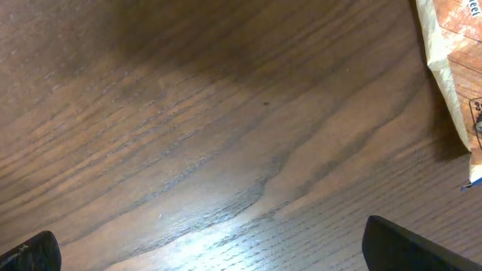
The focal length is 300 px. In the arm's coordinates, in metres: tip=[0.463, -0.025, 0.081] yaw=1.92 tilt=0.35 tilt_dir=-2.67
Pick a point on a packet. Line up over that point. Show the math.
Packet: at (457, 2)
Where the gripper would land: (210, 188)
Error right in the picture ~ 0.121 m
Error up in the picture ~ 0.099 m
Picture right, in the arm's axes = (cos(yaw), sin(yaw)) = (cos(1.92), sin(1.92)) = (-0.342, 0.940)
Picture up, in the arm's axes = (-sin(yaw), cos(yaw)) = (-0.940, -0.342)
Move = error right * picture right + error up * picture up = 0.121 * (-0.342, 0.940) + 0.099 * (-0.940, -0.342) = (-0.134, 0.080) m
New position = tip + move = (0.463, -0.025) + (-0.134, 0.080) = (0.329, 0.055) m
Distance to move = sqrt((-0.134)**2 + 0.080**2) = 0.156 m
Lined up before the move (within 0.02 m)? 0.156 >= 0.02, so no
